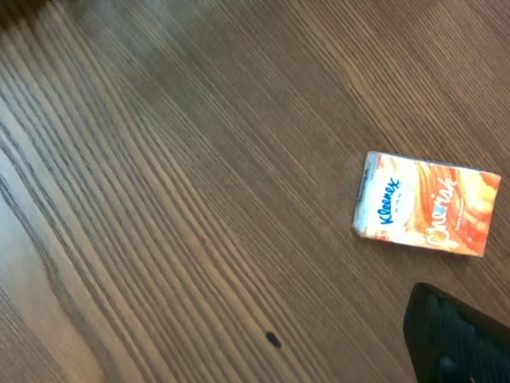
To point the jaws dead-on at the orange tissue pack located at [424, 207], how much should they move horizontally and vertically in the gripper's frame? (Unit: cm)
13.8 to the right and 6.6 down
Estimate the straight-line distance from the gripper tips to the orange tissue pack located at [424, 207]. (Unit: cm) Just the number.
21.0
